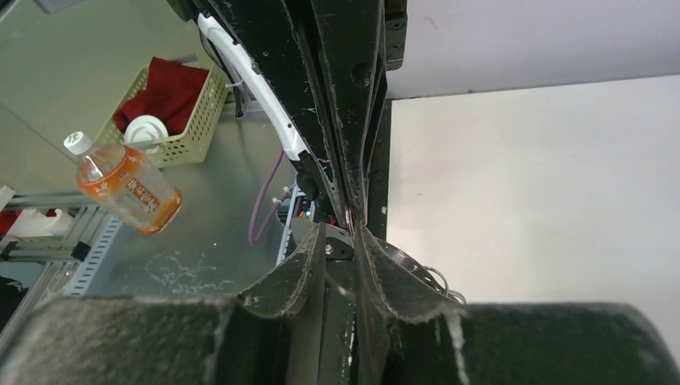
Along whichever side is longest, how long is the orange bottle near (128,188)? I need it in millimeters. That's around 197 mm.
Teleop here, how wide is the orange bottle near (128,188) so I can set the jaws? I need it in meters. Roughly 0.095 m.
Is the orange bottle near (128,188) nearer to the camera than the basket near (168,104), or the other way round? It's the orange bottle.
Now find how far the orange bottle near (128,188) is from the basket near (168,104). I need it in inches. My estimate is 11.7 in.
